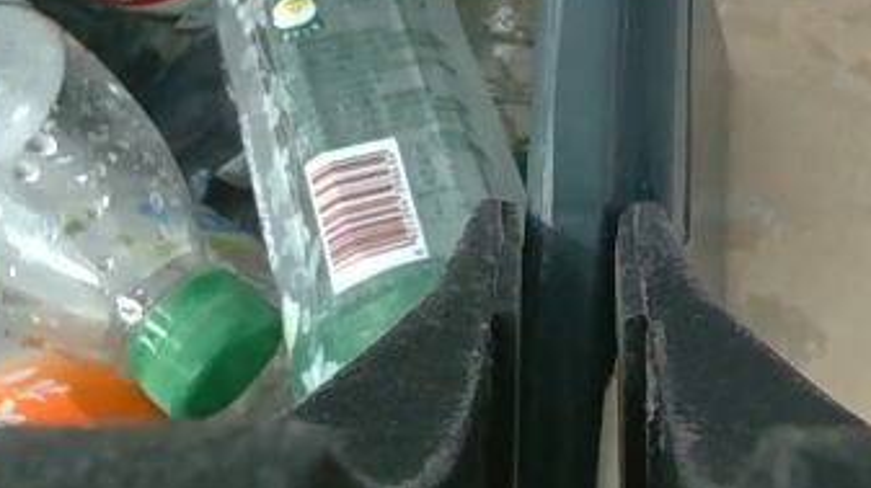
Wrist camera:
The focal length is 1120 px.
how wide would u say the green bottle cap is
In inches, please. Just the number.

1

